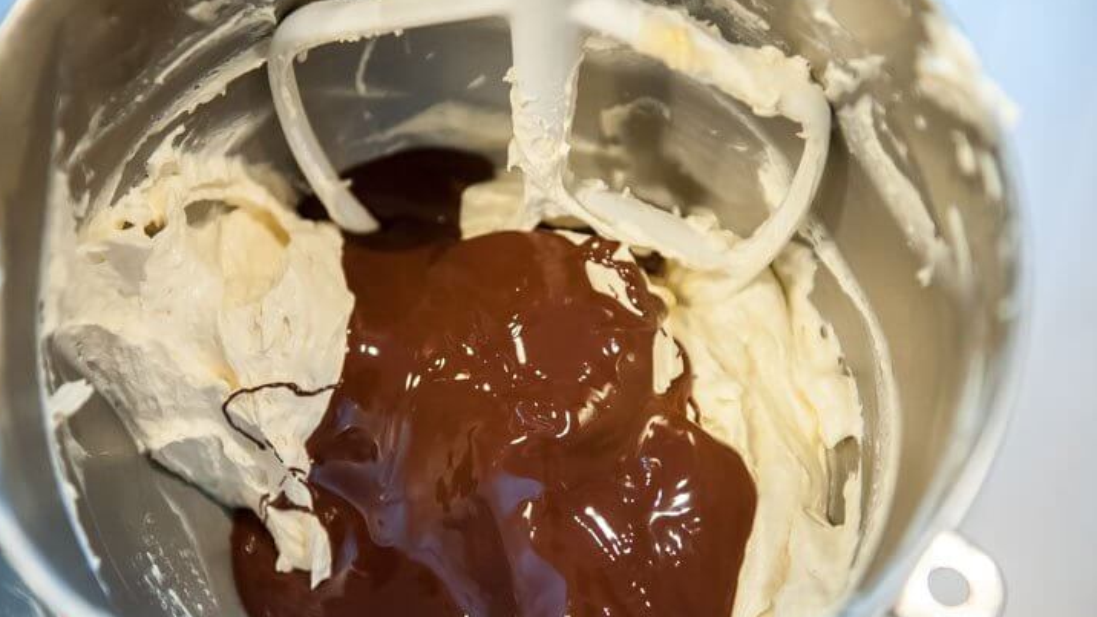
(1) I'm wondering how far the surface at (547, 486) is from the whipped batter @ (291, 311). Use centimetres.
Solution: My estimate is 7.2 centimetres.
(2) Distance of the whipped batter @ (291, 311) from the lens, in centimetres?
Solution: About 35.2 centimetres from the camera.
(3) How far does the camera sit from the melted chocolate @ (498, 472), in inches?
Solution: Depth: 13.7 inches.
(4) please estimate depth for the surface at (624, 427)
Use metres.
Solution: 0.353 metres from the camera.
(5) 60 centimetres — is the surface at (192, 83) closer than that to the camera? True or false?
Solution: True
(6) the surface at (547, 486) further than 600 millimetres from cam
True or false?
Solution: False
